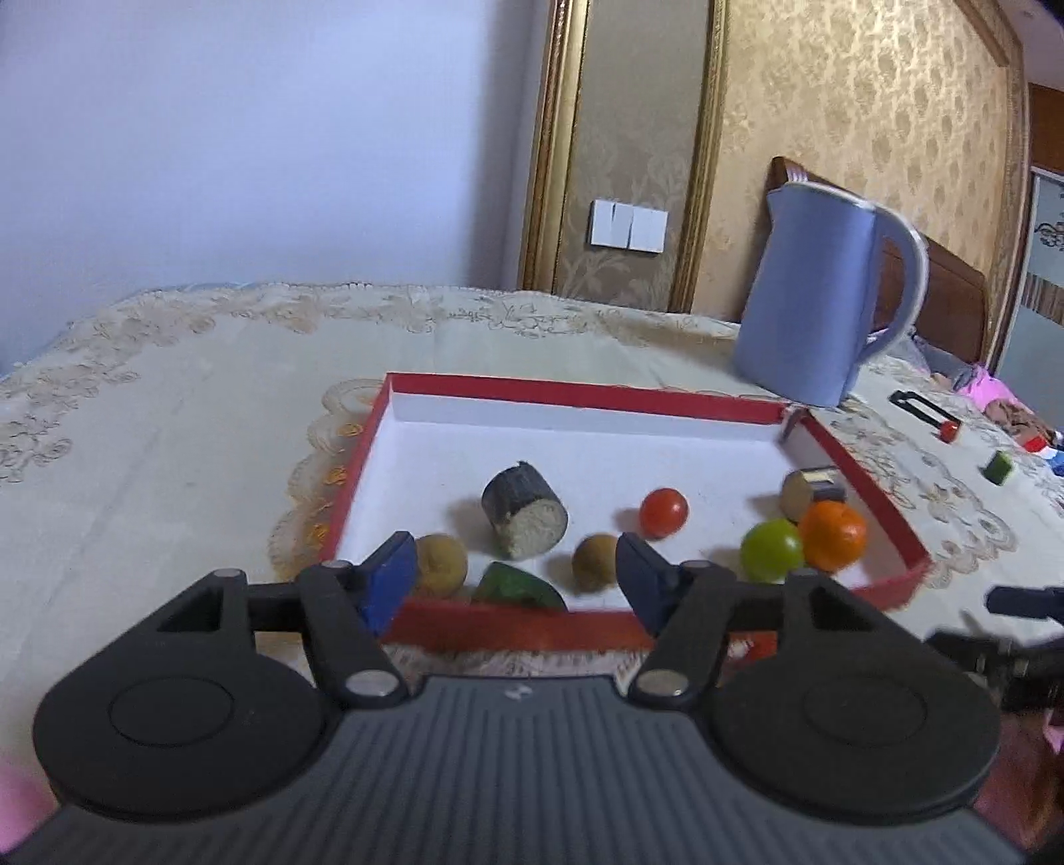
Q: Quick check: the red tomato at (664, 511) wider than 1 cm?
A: Yes.
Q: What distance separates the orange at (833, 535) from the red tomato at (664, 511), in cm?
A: Approximately 9.8 cm.
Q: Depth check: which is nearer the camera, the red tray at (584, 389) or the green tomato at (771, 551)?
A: The green tomato.
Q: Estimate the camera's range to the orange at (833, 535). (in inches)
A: Approximately 8.8 in.
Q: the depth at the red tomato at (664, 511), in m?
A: Approximately 0.242 m.
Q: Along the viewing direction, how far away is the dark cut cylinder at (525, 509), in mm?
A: Approximately 211 mm.
